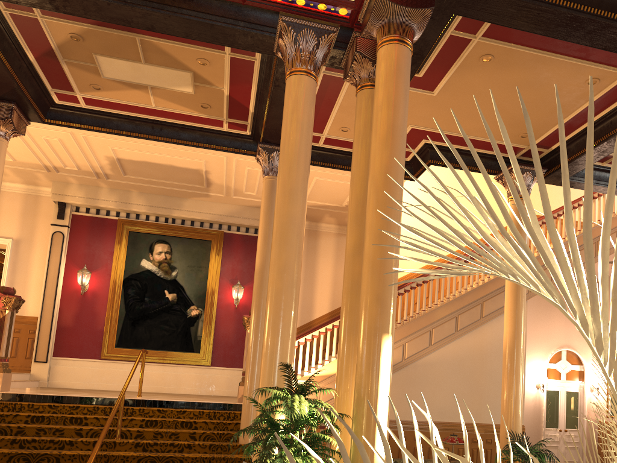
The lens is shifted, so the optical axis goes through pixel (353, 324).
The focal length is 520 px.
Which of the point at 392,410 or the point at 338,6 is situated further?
the point at 392,410

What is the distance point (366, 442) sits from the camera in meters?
4.73

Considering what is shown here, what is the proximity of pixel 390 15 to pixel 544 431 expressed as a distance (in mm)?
13088

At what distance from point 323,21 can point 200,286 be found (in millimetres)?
8536

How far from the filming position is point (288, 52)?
581 cm

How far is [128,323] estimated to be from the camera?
12.7 meters

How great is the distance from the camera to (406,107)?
519 cm

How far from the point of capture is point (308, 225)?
14.3 meters

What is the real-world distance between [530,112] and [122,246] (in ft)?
31.8

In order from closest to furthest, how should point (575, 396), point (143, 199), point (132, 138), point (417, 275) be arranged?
point (132, 138), point (143, 199), point (417, 275), point (575, 396)

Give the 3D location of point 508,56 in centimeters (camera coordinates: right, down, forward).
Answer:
(196, -340, 664)

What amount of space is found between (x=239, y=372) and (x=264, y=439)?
29.3 feet

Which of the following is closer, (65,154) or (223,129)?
(223,129)

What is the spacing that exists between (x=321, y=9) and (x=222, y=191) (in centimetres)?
689

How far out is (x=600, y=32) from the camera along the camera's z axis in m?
5.68

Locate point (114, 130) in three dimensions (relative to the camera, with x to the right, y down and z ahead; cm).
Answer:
(-398, -324, 874)

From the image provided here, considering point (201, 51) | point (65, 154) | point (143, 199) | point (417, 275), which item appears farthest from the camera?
point (417, 275)

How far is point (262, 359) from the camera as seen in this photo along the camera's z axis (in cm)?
550

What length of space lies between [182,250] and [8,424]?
627cm

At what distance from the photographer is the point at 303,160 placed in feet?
18.7

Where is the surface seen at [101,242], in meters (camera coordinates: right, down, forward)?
(-6.06, -2.01, 12.74)

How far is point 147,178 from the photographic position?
11.8 meters
